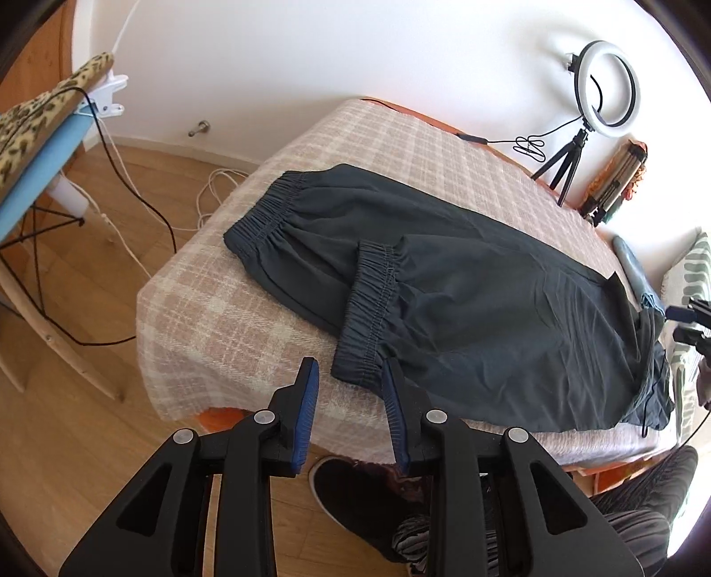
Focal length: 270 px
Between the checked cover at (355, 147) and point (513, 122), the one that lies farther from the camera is point (513, 122).
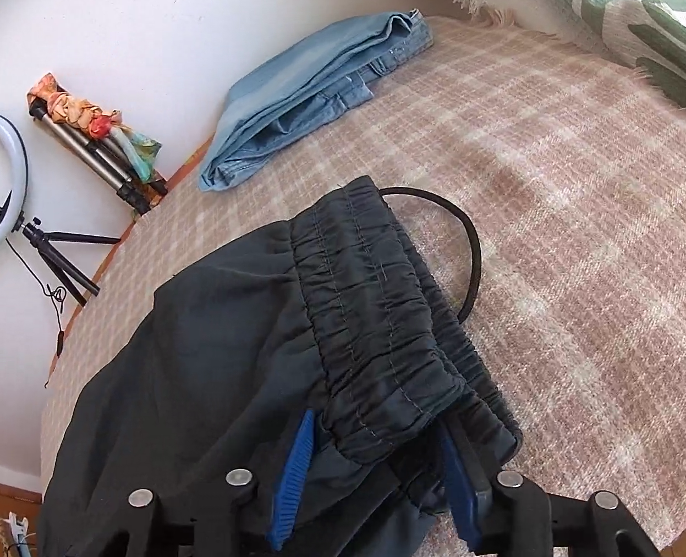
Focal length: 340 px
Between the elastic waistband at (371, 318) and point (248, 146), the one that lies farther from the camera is point (248, 146).
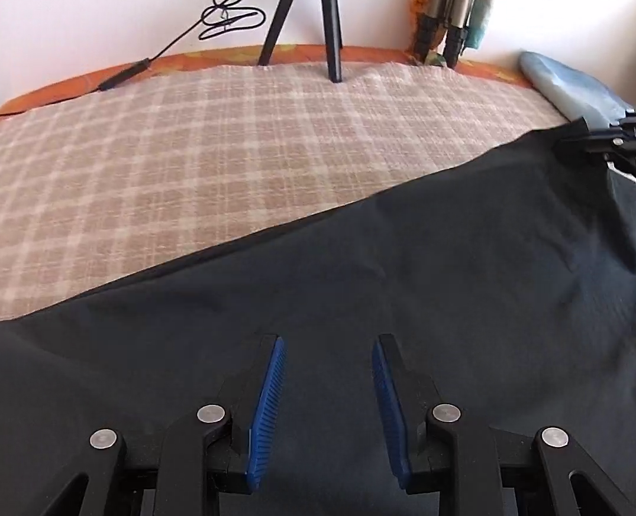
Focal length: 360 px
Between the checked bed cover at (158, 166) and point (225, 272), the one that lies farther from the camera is the checked bed cover at (158, 166).
